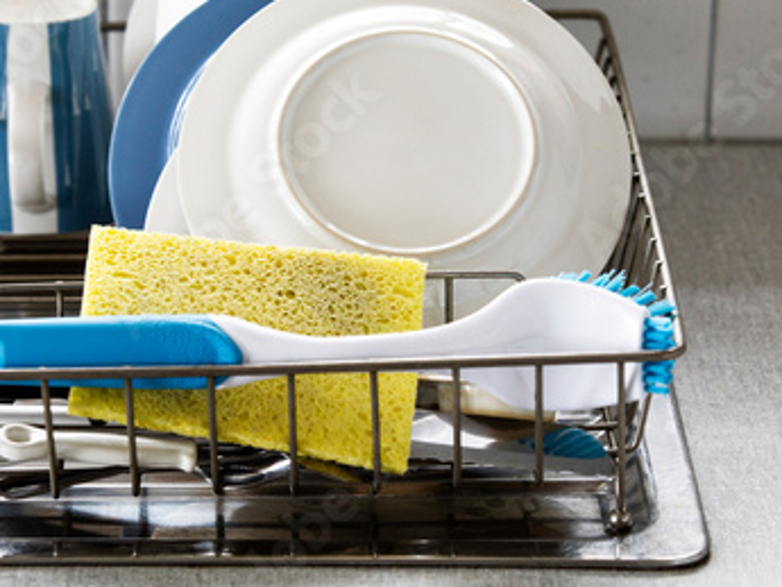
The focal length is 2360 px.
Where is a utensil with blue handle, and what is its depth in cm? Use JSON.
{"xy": [248, 343], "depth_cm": 87.5}
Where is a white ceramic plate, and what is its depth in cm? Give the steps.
Location: (409, 128)
Edges: (191, 105), (626, 150)
Apparent size = sqrt((626 - 191)**2 + (150 - 105)**2) = 437 px
True size ~ 18.6 cm
Distance from the camera = focal length * true size / apparent size = 2360 * 18.6 / 437 = 100.4 cm
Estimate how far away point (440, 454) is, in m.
0.925
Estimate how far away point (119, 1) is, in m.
1.191
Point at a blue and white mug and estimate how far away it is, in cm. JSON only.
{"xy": [35, 112], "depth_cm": 107.2}
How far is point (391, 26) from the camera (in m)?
1.008
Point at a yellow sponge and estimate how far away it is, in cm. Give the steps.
Location: (268, 304)
Edges: (87, 282), (413, 386)
Apparent size = sqrt((413 - 87)**2 + (386 - 282)**2) = 342 px
True size ~ 13.3 cm
Distance from the camera = focal length * true size / apparent size = 2360 * 13.3 / 342 = 91.8 cm
